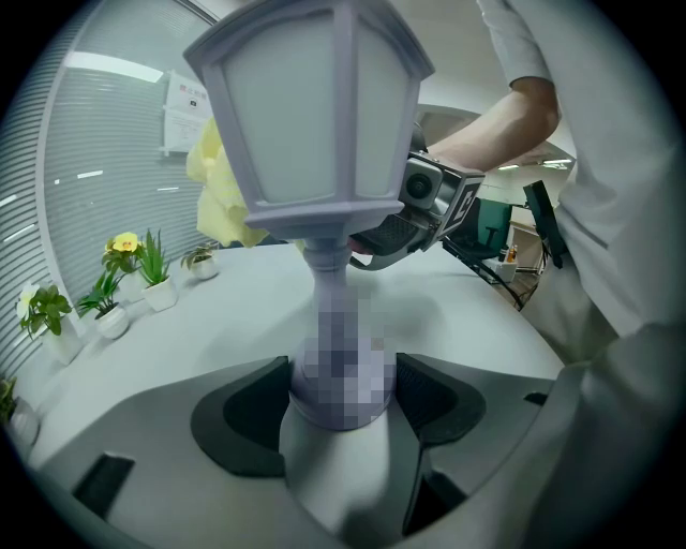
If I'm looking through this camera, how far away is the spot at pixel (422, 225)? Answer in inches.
4.4 inches
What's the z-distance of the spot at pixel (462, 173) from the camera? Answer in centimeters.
7.8 centimeters
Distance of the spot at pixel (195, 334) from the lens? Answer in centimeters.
14.7 centimeters
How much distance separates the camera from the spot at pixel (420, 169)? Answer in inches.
3.5 inches
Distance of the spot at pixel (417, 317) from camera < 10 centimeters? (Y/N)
N
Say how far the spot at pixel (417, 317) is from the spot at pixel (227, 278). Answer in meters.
0.346 meters
